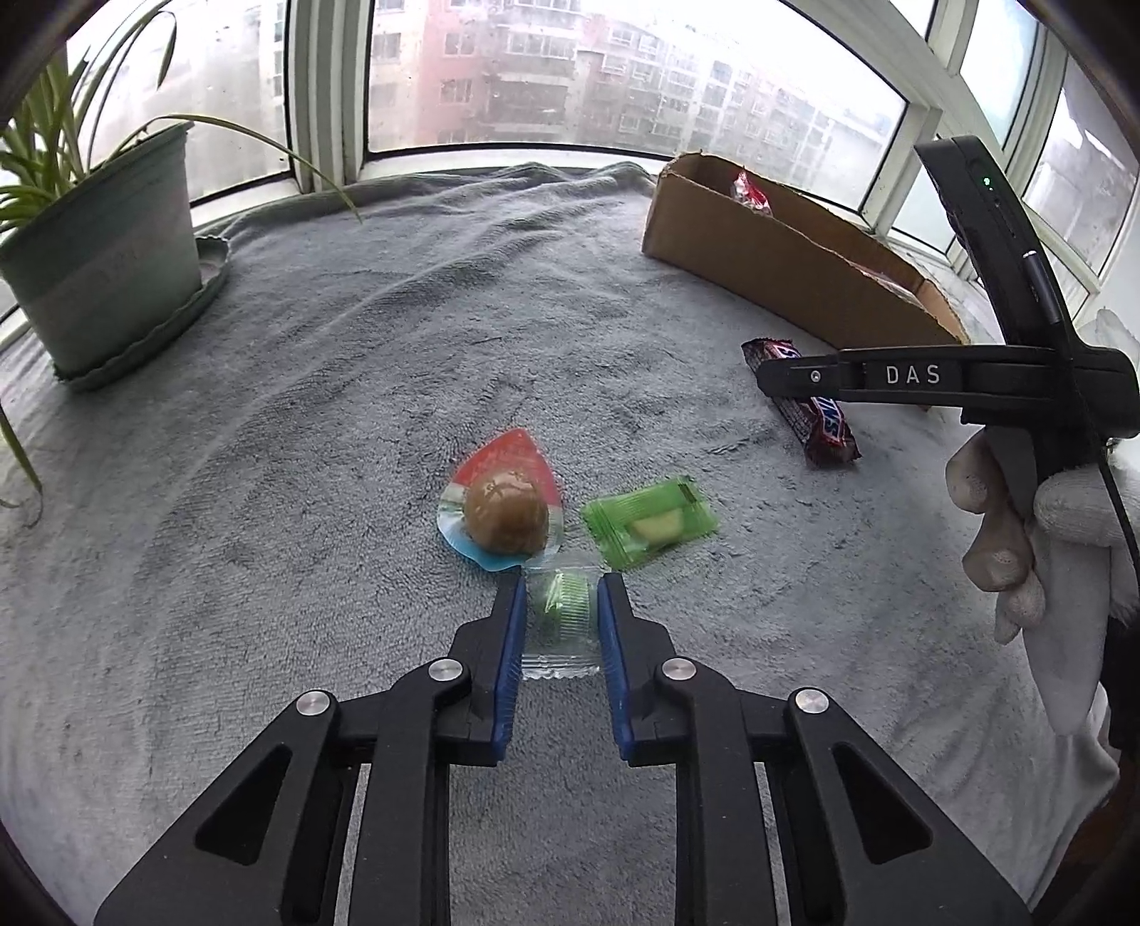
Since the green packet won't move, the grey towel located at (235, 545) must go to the right in the image to meet it.
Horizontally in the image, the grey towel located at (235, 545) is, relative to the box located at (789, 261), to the left.
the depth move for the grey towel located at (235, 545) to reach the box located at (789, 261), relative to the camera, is farther
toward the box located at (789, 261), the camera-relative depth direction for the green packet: farther
